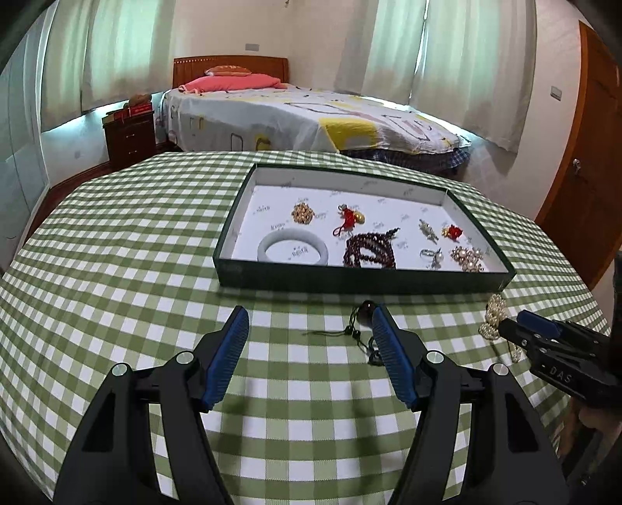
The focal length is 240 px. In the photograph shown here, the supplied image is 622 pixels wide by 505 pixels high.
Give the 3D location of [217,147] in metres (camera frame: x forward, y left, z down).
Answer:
(0.922, 0.409, -0.452)

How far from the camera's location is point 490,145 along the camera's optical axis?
1.222 metres

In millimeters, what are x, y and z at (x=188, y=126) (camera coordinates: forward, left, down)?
(1136, 722, -732)

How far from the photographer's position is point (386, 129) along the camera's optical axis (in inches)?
26.99

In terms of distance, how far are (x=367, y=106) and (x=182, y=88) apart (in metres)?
1.600

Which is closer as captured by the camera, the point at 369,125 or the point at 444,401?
the point at 444,401

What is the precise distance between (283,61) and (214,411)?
10.289 feet

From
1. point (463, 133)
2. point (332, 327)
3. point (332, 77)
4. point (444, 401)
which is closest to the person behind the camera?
point (444, 401)

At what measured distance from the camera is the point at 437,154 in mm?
1037

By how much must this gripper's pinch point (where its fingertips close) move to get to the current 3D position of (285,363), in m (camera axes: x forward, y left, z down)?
(0.025, 0.018, 0.045)

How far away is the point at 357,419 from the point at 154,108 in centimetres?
248.0

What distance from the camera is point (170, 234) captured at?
0.802 feet

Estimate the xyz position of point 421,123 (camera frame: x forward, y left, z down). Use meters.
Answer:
(1.149, -0.643, -0.742)

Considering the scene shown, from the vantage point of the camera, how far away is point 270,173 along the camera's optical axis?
0.344 meters

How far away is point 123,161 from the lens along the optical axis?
1.425 m

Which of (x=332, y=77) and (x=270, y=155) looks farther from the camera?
(x=332, y=77)

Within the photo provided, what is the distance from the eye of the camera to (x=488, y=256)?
0.864 ft

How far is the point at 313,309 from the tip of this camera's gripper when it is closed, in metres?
0.066

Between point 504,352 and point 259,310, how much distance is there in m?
0.245

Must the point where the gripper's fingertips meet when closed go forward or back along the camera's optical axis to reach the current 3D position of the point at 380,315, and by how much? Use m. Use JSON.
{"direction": "back", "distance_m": 0.026}

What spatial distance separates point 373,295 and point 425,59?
6.358ft

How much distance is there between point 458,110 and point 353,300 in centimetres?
173.0

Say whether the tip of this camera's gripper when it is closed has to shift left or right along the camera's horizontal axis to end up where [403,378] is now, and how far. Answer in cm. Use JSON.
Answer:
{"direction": "right", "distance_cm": 3.2}

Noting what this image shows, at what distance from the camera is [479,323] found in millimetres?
195

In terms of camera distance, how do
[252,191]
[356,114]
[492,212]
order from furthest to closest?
[356,114] > [492,212] > [252,191]

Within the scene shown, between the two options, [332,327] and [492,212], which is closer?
[332,327]

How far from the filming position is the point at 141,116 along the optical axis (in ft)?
4.372
